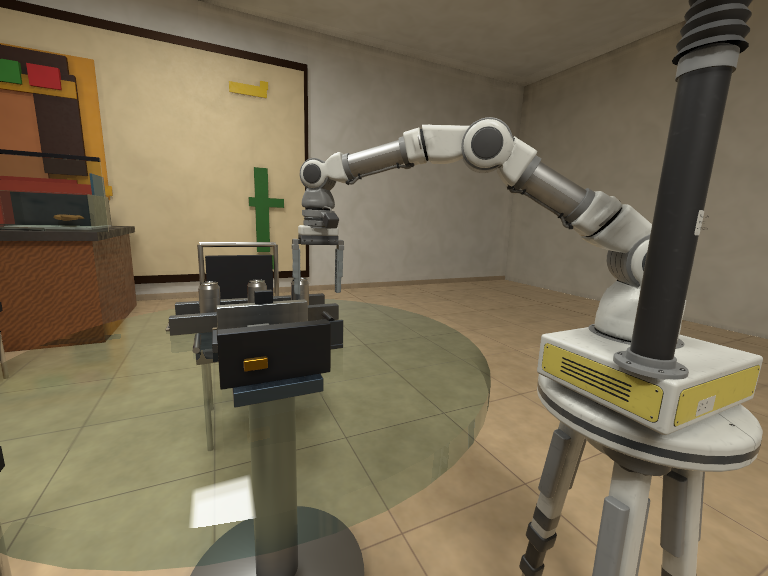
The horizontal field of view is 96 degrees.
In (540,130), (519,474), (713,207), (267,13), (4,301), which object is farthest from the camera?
(540,130)

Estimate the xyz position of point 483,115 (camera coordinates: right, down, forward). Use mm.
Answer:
(1706, -2958, 5969)

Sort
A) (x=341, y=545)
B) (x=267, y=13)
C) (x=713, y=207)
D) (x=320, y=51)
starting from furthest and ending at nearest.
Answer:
(x=320, y=51)
(x=267, y=13)
(x=713, y=207)
(x=341, y=545)

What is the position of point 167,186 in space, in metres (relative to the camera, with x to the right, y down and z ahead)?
(-2.607, -1.222, 4.192)

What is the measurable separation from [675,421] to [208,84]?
16.996ft

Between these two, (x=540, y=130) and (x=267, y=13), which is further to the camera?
(x=540, y=130)

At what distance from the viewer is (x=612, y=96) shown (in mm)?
4871

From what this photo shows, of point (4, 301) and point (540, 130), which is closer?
point (4, 301)

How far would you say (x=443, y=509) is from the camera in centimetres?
134.4

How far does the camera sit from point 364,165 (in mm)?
693

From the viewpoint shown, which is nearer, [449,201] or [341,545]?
[341,545]

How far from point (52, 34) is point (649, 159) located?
6.928 metres

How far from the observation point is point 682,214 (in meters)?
0.454

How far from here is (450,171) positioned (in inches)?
232.19

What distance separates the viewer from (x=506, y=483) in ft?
4.885

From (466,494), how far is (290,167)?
445.6 centimetres

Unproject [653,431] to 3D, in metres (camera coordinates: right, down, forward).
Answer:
(0.410, 0.218, 0.529)

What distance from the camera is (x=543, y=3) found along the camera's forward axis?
12.689ft

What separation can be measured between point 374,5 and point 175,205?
332.5 centimetres

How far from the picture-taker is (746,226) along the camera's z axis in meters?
3.714

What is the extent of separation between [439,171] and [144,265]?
4.473 meters

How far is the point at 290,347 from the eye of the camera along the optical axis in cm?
64.9

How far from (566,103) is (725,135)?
225.9cm
